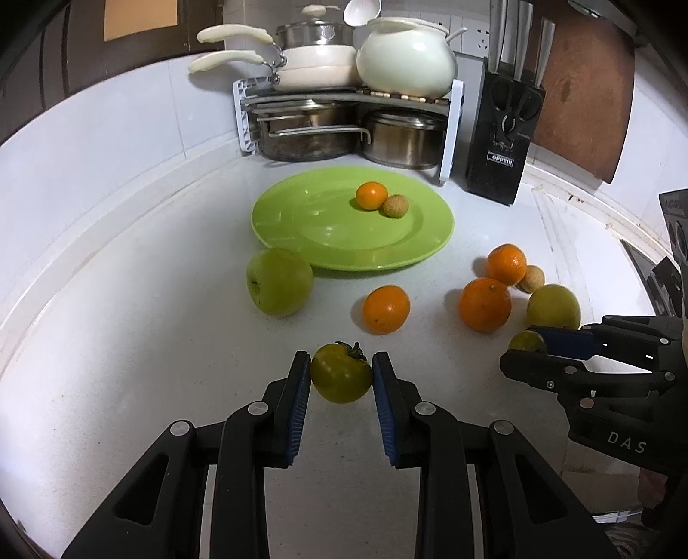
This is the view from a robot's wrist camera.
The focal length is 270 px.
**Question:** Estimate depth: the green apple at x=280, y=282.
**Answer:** 17.0 cm

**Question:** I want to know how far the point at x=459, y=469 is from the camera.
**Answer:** 5.0 cm

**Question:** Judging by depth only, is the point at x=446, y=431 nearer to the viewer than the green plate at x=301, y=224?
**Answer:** yep

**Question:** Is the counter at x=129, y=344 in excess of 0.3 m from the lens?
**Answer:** nope

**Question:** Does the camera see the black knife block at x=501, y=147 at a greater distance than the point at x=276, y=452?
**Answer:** yep

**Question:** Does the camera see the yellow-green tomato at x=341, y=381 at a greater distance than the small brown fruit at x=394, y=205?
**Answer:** nope

